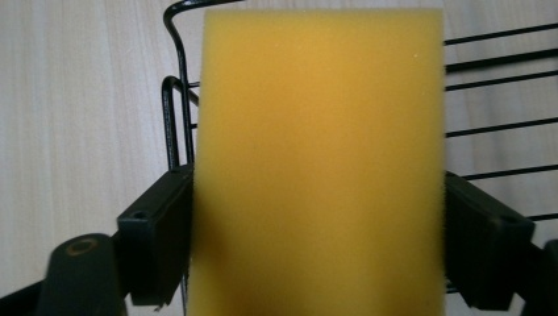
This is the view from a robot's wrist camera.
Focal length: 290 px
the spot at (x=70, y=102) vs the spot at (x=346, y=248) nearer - the spot at (x=346, y=248)
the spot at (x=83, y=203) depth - 15.3 cm
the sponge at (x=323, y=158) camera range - 6.9 cm
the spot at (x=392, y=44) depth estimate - 7.0 cm
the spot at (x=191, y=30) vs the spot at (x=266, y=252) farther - the spot at (x=191, y=30)
